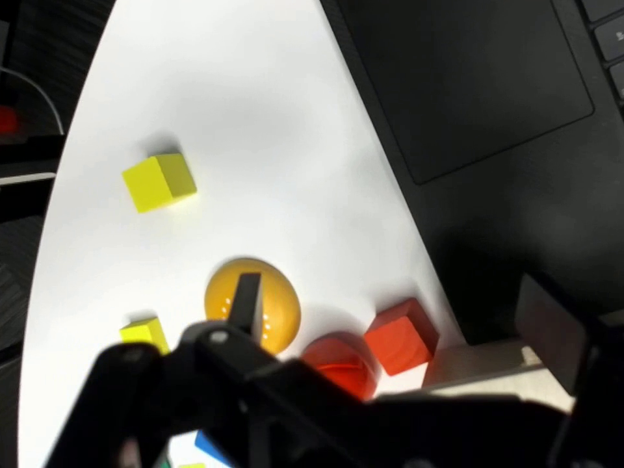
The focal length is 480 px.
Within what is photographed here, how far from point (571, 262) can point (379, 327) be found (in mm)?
99

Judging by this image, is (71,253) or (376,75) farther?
(71,253)

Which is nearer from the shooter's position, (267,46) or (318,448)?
(318,448)

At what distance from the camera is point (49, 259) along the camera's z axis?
1.250 ft

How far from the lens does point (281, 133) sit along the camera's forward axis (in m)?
0.284

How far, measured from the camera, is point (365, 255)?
28.1 cm

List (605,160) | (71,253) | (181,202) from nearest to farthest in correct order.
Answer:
(605,160) → (181,202) → (71,253)

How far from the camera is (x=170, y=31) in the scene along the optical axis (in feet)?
0.969

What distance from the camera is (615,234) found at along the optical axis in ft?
0.738

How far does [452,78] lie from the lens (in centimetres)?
23.4

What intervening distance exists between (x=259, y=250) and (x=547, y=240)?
0.165 metres

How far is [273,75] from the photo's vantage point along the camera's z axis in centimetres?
27.8

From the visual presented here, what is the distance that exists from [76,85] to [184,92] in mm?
1059

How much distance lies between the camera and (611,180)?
0.220m

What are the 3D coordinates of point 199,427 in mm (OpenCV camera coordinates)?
(-28, 48, 117)

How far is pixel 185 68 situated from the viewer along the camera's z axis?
0.297m

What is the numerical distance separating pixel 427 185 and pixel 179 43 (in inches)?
6.94

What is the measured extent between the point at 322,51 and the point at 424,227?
112mm

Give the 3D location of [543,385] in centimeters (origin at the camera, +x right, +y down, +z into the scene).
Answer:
(9.3, 6.1, 19.5)

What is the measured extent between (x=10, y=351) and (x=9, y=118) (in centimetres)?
21.2

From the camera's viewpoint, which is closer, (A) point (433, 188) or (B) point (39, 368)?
(A) point (433, 188)

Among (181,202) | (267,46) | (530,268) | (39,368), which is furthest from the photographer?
(39,368)

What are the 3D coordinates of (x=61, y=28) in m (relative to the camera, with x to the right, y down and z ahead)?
(-0.619, -0.507, 1.166)
